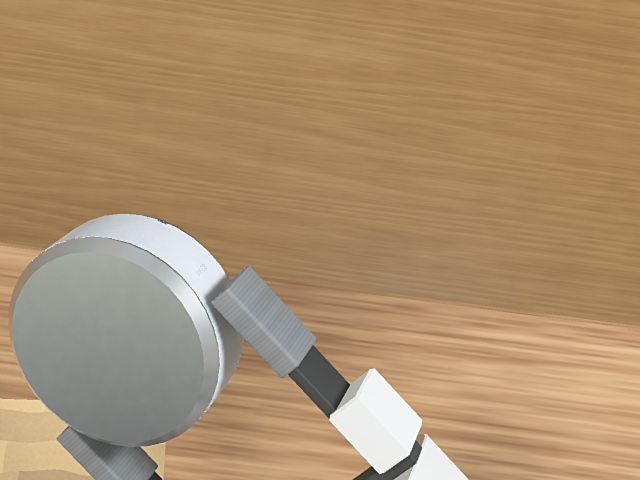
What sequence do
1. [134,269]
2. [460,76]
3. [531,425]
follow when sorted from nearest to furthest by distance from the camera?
[134,269], [531,425], [460,76]

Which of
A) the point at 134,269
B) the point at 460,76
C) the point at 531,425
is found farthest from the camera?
the point at 460,76

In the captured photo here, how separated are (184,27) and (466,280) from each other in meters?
0.499

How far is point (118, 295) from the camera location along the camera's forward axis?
409mm

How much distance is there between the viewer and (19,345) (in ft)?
1.408

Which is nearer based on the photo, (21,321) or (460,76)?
(21,321)

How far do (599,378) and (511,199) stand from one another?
0.972 m

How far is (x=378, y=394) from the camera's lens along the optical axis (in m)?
0.414

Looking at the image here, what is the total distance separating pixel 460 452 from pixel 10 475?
0.208 metres

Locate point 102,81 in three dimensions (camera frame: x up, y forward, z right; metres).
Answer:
(0.208, 1.498, -0.285)

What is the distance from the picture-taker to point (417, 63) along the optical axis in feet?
4.994

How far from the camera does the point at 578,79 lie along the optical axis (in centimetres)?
153.0

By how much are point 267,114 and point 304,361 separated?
1.110 m

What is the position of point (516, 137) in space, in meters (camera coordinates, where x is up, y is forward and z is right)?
(0.136, 1.514, 0.260)

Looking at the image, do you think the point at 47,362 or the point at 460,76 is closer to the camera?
the point at 47,362

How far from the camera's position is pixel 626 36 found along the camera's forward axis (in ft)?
5.058

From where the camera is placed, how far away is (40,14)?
4.946 ft

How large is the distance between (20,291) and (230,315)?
80 millimetres

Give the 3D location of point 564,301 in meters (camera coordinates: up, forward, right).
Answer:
(-0.080, 1.485, 0.318)

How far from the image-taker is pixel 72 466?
20.71 inches

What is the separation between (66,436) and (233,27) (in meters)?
1.131

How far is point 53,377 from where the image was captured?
430 millimetres
